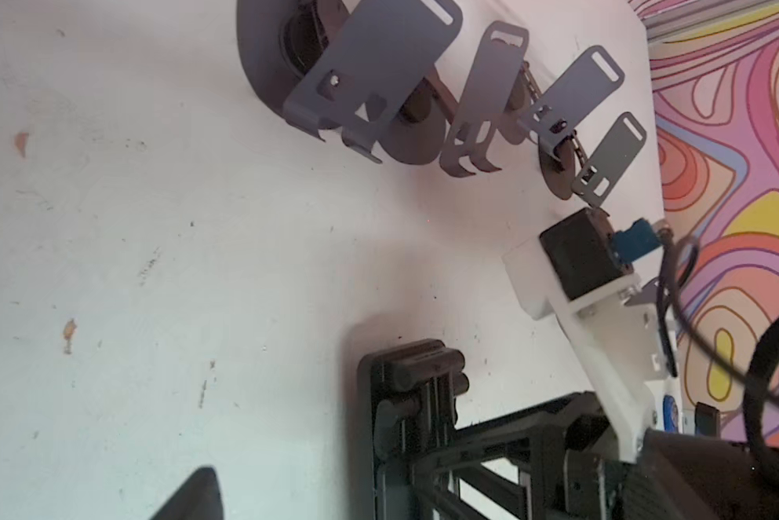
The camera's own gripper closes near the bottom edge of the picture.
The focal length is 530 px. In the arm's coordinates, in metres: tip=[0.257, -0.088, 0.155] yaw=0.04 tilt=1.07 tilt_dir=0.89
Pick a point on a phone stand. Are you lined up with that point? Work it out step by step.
Phone stand: pixel (410, 472)
Going straight down, the gripper lands at: (93, 423)
Error right in the picture ≈ 0.137 m
Error up in the picture ≈ -0.032 m
Picture right, in the arm's axes = (cos(yaw), sin(yaw)) = (cos(0.04), sin(0.04)) = (0.999, 0.040)
Picture up, in the arm's axes = (-sin(yaw), cos(yaw)) = (-0.040, 0.999)
Move = error right · picture right + error up · picture up = 0.137 · (0.999, 0.040) + (-0.032) · (-0.040, 0.999) = (0.138, -0.026) m
New position = tip + move = (0.257, -0.088) + (0.138, -0.026) = (0.395, -0.114) m
Distance to move = √(0.138² + (-0.026)²) = 0.140 m
Lined up (within 0.02 m)? 0.140 ≥ 0.02, so no
